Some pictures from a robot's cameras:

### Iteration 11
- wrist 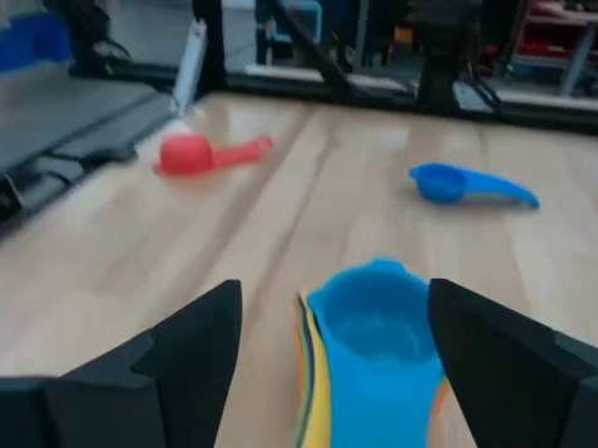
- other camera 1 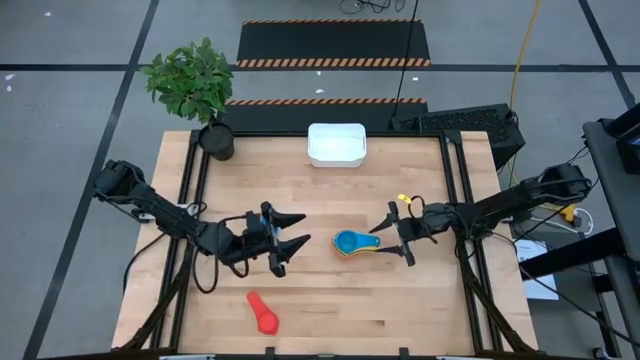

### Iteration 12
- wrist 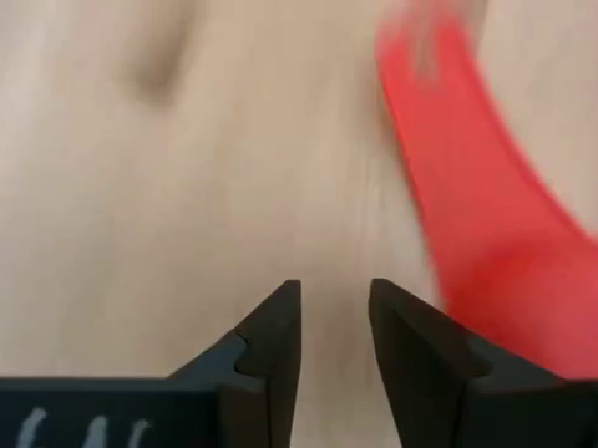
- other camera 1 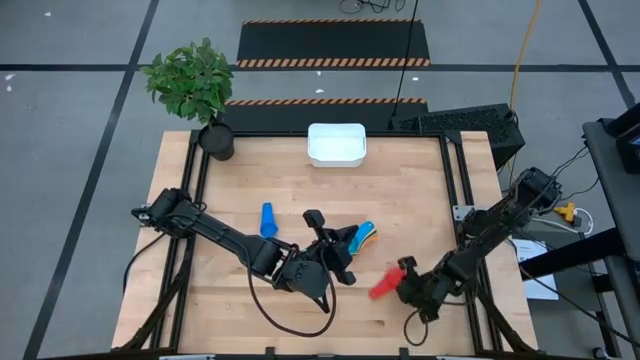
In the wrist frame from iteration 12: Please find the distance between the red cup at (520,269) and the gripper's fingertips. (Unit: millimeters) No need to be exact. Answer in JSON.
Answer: {"value_mm": 53}
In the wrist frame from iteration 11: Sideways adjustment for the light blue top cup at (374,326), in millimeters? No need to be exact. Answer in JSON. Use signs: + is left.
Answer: {"left_mm": -32}
